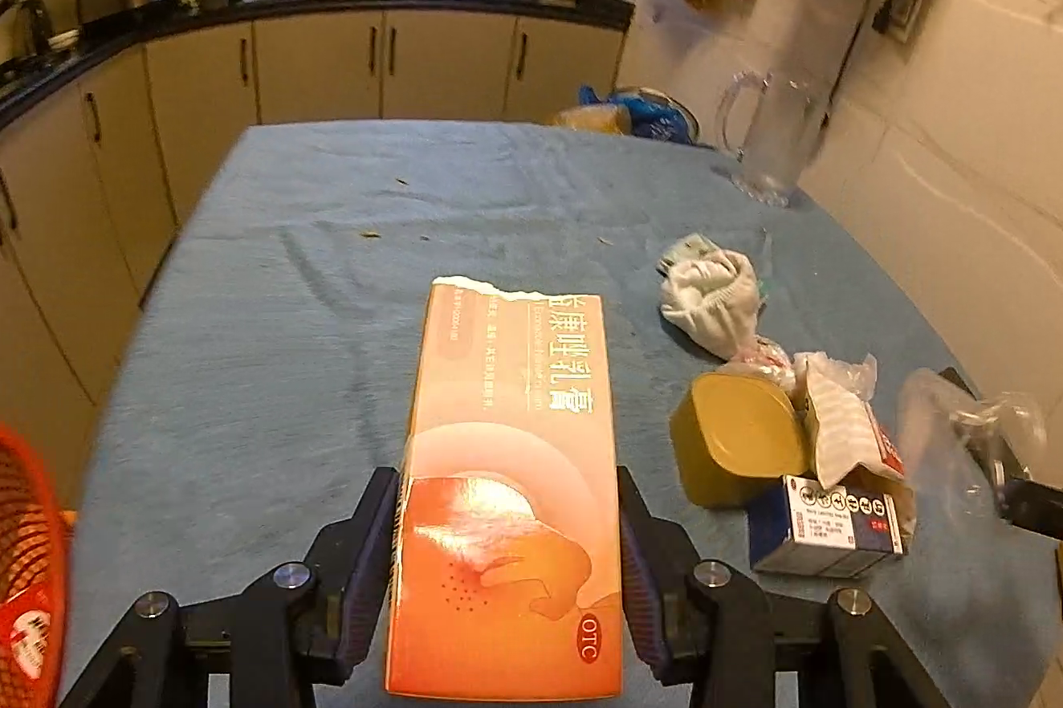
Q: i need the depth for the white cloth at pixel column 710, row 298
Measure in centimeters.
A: 27.7 cm from the camera.
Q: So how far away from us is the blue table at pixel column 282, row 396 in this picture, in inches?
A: Estimated at 8.7 in.
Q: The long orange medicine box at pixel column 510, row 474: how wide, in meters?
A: Around 0.048 m, I'd say.
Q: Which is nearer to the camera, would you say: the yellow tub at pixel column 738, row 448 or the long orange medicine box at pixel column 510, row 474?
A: The long orange medicine box is closest.
